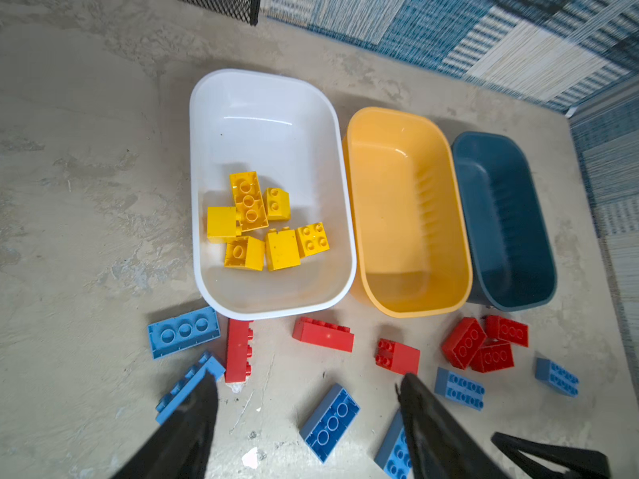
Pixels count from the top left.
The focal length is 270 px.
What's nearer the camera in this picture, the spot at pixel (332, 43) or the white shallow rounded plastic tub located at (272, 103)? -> white shallow rounded plastic tub located at (272, 103)
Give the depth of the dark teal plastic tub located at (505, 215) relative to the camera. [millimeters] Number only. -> 473
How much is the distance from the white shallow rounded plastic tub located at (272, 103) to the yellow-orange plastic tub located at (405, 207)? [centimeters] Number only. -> 22.9
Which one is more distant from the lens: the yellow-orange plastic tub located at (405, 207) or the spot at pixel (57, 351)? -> yellow-orange plastic tub located at (405, 207)
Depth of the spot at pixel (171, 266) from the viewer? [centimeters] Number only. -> 28.1
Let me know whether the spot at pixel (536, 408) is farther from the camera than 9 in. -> yes
